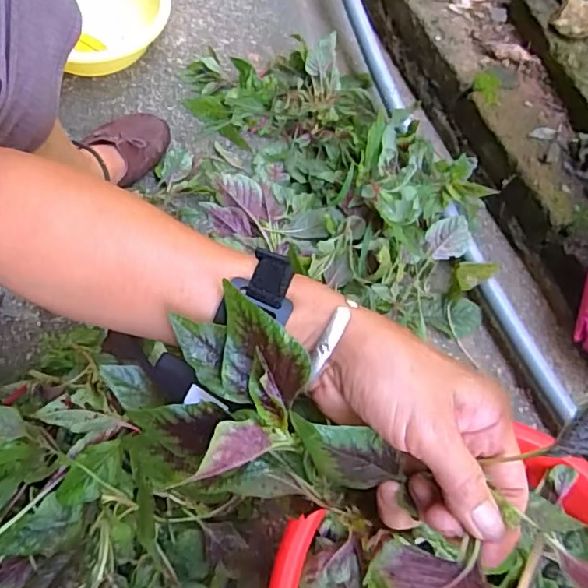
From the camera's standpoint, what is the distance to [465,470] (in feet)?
0.889

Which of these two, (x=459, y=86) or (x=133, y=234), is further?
(x=459, y=86)

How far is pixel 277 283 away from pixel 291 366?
1.82 inches

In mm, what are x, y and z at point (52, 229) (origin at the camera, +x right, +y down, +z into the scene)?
(-126, -34, 268)

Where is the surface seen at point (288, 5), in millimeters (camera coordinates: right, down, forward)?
(-12, -474, 860)

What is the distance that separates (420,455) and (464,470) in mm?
21

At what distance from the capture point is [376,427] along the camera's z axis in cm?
27.6

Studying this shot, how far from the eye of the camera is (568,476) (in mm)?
546

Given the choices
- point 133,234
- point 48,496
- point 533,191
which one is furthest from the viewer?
point 533,191

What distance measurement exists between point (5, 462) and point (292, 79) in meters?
0.616

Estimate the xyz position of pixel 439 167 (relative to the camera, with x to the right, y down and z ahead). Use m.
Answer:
(0.181, -0.164, 0.709)

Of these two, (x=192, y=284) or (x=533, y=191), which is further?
(x=533, y=191)

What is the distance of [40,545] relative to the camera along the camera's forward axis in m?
0.420

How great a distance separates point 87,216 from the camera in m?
0.273

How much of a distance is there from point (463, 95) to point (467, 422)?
1.944 ft

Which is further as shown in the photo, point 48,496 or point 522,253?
point 522,253

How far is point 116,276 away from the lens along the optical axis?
0.903ft

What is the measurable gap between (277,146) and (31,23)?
43.3 centimetres

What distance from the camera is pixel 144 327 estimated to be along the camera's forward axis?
29.8cm

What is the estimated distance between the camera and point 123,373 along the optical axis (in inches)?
13.08

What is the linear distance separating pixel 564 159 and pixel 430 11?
286 mm

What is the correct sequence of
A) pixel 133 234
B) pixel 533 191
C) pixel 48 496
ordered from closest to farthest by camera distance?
pixel 133 234 → pixel 48 496 → pixel 533 191

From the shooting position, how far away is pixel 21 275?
275 millimetres
